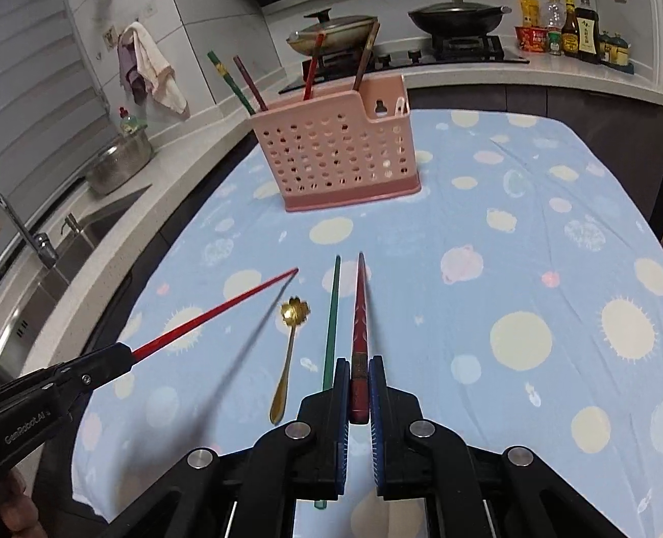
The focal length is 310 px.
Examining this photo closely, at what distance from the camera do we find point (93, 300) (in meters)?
0.365

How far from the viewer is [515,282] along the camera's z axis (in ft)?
0.803

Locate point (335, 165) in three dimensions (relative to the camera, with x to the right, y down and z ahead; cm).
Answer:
(0.3, -12.3, 36.6)

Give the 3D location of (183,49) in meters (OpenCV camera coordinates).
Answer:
(-0.453, -0.656, 0.698)

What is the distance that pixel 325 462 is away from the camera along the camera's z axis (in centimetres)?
6.4

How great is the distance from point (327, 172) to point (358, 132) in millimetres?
66

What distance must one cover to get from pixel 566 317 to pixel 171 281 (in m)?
0.454

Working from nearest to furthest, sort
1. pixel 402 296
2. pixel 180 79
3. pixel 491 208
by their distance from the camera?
pixel 402 296
pixel 491 208
pixel 180 79

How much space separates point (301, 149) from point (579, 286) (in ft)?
1.087

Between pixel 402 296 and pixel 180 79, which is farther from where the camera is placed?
pixel 180 79

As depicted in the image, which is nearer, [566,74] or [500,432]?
[500,432]

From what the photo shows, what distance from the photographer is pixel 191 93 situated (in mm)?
809

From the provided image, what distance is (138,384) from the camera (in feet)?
0.945

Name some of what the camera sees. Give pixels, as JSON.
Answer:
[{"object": "dark red chopstick", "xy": [360, 305]}]

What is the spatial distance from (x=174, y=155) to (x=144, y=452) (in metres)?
0.738

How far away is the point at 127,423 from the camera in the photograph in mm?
254

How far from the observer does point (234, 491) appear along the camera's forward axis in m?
0.058

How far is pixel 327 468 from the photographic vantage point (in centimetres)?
6.2
